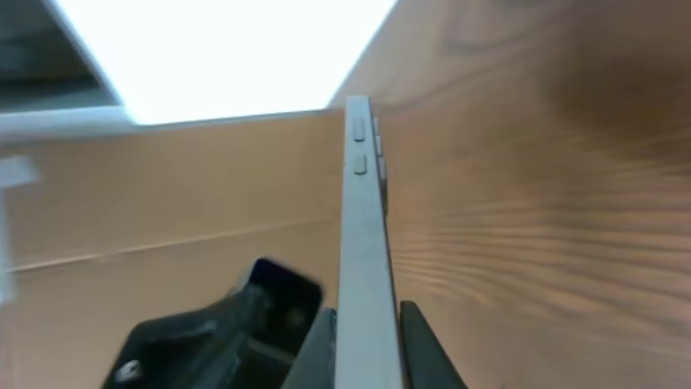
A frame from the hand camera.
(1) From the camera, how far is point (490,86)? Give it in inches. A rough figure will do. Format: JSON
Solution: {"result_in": 14}
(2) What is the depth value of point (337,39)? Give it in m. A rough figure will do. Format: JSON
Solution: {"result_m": 0.61}
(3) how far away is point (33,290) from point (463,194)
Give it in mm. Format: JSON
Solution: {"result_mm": 740}
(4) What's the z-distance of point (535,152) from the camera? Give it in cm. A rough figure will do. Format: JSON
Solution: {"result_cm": 33}
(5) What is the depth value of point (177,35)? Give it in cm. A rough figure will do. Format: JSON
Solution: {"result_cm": 54}
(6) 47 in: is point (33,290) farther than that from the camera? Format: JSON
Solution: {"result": false}
